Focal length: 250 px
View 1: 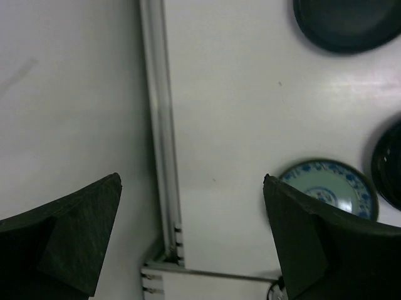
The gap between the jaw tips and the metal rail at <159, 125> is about 31.4 centimetres.
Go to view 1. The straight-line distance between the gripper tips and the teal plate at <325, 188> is 28.2 centimetres.
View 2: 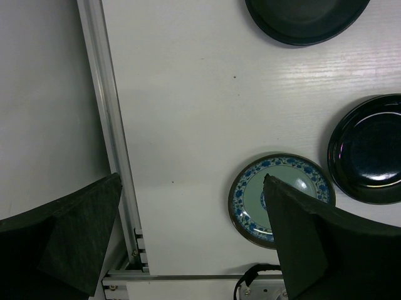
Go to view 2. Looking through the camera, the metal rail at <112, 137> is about 40.8 centimetres away.
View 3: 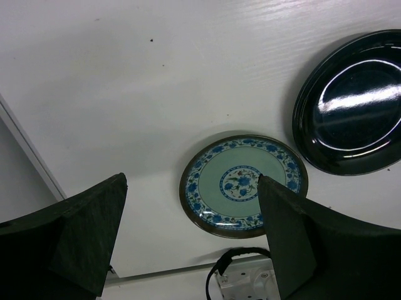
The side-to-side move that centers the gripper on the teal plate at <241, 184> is 5.5 centimetres to the right.
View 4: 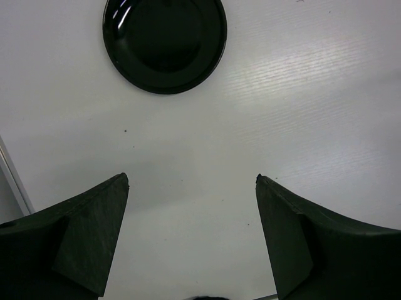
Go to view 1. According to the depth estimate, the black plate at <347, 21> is 30.9 centimetres from the camera.
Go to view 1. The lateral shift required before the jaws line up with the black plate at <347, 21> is 19.3 centimetres to the right.
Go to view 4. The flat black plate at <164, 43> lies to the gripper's left.
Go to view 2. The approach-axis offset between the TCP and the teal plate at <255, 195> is 10.1 centimetres.
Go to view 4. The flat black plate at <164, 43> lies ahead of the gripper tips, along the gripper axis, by 21.9 centimetres.
